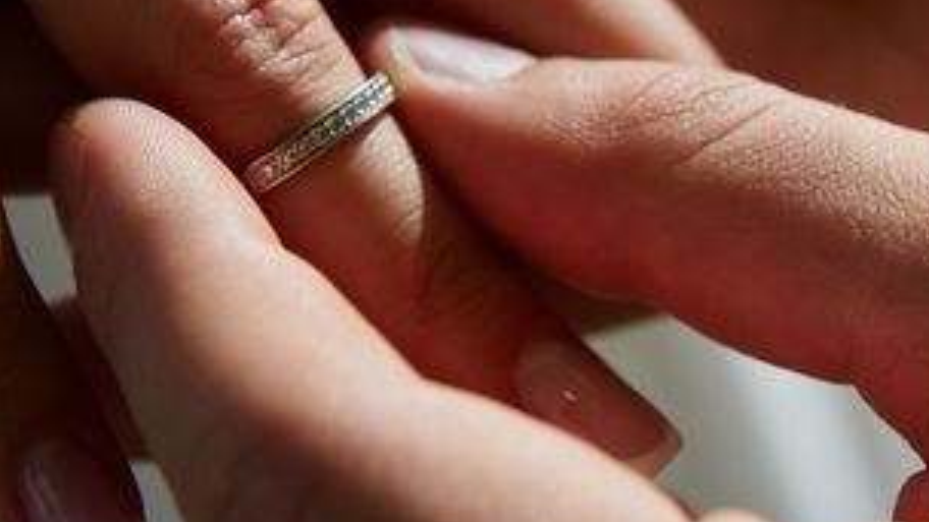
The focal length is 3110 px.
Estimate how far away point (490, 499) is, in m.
0.258
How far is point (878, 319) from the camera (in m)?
0.284
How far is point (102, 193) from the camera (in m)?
0.288
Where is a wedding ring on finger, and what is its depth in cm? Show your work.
Position in the image: (322, 135)
Edges: (249, 187), (392, 83)
Span in pixels = sqrt((392 - 249)**2 + (187 - 83)**2) = 177 px
Physical span ~ 1.8 cm
Depth = focal length * physical span / span in pixels = 3110 * 1.8 / 177 = 31.6 cm
